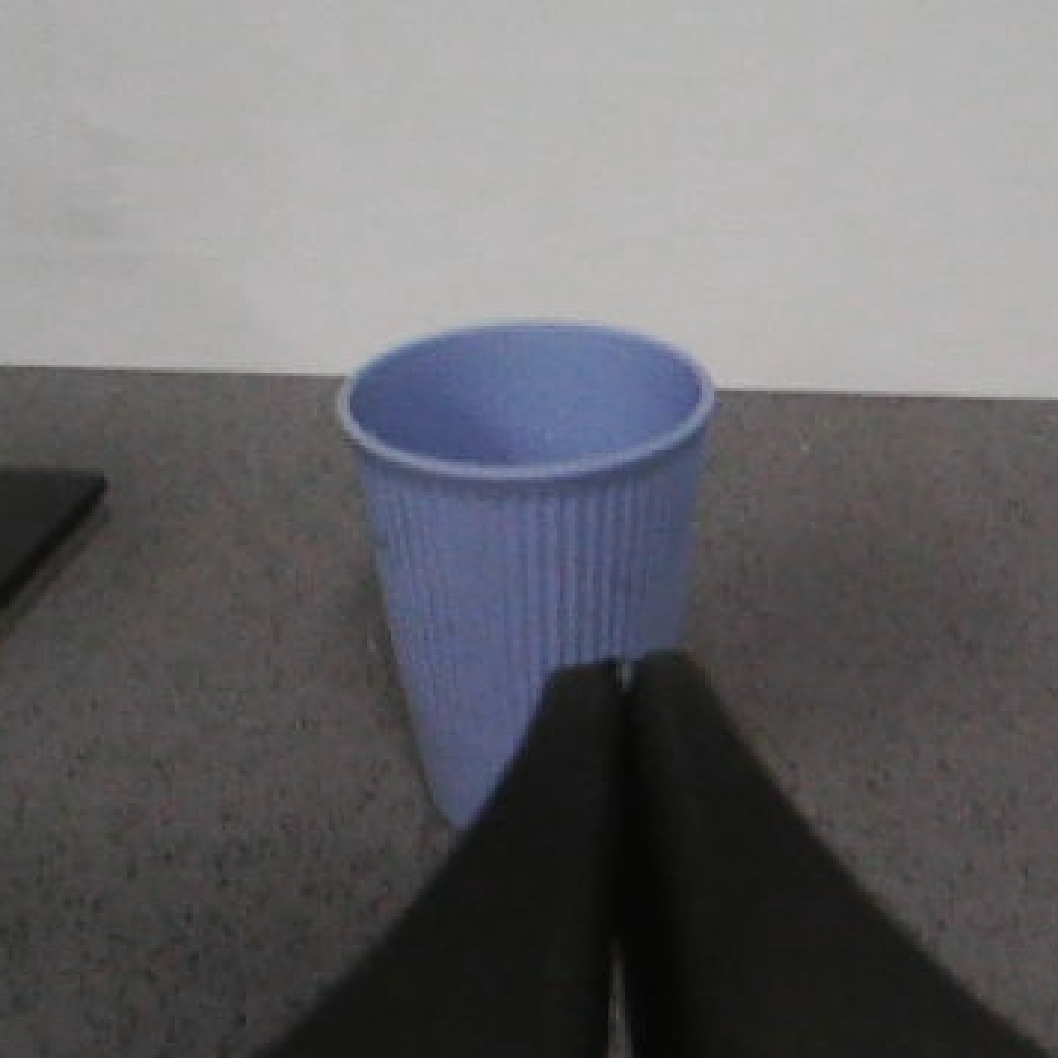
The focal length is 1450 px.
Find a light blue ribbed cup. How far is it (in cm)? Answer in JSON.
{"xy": [511, 416], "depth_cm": 35.8}
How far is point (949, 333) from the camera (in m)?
0.556
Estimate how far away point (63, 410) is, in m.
0.556
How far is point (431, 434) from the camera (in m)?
0.347
